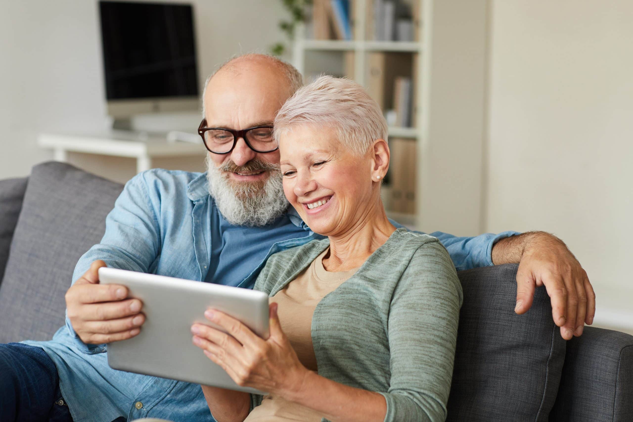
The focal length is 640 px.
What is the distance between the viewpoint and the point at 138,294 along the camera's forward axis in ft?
3.39

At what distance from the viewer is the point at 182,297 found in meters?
0.98

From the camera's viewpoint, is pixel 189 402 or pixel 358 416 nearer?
pixel 358 416

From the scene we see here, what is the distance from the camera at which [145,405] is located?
4.61 feet

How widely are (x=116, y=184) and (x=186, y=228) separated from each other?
0.45 meters

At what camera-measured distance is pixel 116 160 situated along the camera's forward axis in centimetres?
366

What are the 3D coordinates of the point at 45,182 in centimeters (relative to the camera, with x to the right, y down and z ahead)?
(-85, -9, 200)

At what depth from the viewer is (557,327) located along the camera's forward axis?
1146 millimetres

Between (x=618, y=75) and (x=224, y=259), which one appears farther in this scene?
(x=618, y=75)

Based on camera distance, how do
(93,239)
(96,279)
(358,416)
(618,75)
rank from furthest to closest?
1. (618,75)
2. (93,239)
3. (96,279)
4. (358,416)

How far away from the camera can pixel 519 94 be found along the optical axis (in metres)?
3.02

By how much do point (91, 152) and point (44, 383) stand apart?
220 centimetres

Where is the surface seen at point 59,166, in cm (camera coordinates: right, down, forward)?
(-83, -14, 206)

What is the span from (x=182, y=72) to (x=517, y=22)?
6.47ft

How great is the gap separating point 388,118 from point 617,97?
4.04ft

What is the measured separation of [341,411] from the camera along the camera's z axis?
0.96 meters

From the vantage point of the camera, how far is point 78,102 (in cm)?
355

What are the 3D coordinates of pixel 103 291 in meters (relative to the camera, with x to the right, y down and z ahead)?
(-0.35, 0.13, 1.05)

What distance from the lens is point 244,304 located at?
3.05 ft

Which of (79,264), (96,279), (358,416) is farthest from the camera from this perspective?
(79,264)

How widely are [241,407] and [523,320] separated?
568mm

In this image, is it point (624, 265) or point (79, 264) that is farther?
point (624, 265)

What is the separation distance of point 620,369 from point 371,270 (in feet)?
1.50
